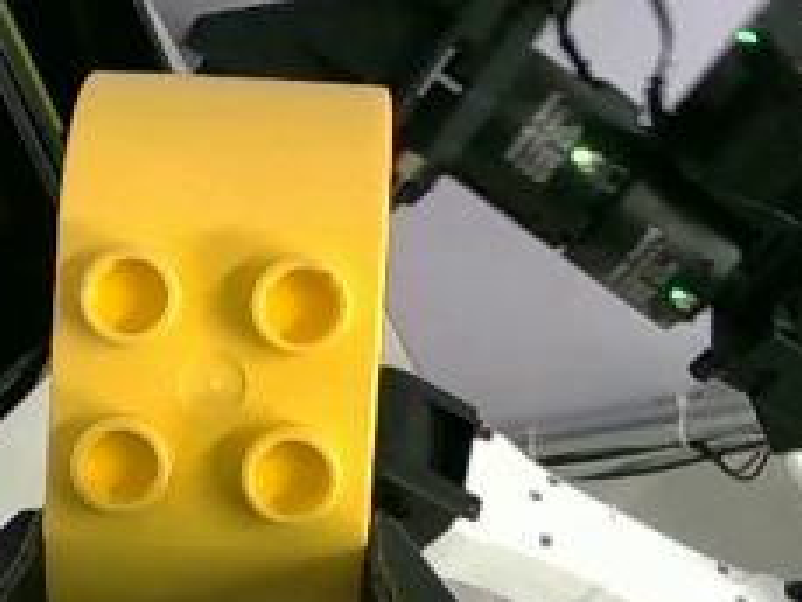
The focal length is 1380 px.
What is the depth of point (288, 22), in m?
0.471
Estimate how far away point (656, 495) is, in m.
1.140
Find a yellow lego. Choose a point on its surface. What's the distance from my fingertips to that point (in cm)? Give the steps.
Where the fingertips would meet: at (207, 535), depth ≈ 14.9 cm
Yellow lego: at (222, 243), depth ≈ 13.0 cm
Ahead = object depth - fingertip depth = 13.0 - 14.9 = -1.9 cm
Right of the fingertips ≈ 0.2 cm
Down from the fingertips ≈ -3.0 cm
Distance = sqrt(ahead^2 + right^2 + down^2) = sqrt((-1.9)^2 + 0.2^2 + (-3.0)^2) = 3.6 cm
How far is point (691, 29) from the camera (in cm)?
75.6
